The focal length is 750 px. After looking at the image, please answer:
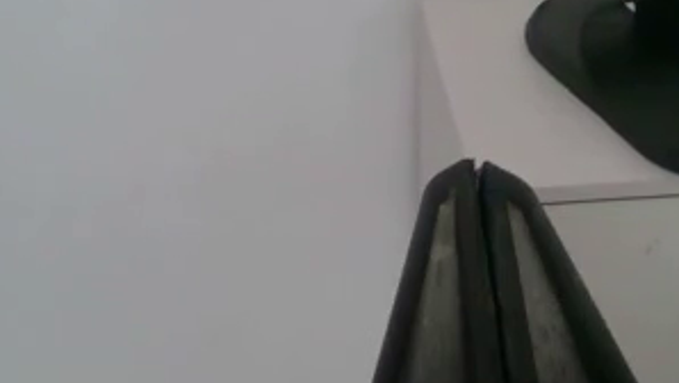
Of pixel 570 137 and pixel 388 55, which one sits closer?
pixel 570 137

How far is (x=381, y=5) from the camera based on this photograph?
1.698 ft

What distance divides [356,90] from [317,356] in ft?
0.883

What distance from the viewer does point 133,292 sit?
64.3 cm

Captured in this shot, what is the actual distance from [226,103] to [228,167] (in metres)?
0.053

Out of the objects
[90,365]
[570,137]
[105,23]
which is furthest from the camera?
[90,365]

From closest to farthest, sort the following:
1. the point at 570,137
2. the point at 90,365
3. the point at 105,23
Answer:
the point at 570,137 → the point at 105,23 → the point at 90,365

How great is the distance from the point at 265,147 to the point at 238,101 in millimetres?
41

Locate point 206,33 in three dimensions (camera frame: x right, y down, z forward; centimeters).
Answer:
(-8.8, -10.8, 52.4)

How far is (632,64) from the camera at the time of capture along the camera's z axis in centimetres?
36.2

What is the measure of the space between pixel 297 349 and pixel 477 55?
370 millimetres

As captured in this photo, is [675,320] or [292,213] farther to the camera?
[292,213]

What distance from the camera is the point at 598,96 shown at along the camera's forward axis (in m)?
0.342

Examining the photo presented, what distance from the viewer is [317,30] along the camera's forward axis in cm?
52.5

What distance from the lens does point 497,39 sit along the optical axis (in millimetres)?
428

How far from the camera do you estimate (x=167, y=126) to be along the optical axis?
1.842ft

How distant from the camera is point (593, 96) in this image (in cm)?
34.4

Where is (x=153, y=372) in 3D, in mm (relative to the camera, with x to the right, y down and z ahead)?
(-166, 165, 693)

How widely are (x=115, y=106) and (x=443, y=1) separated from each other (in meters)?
0.244

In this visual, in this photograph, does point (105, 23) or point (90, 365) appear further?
point (90, 365)

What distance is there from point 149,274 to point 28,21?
0.721 ft

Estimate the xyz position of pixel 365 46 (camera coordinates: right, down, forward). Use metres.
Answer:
(0.021, -0.102, 0.532)

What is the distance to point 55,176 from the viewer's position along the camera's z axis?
1.906 feet
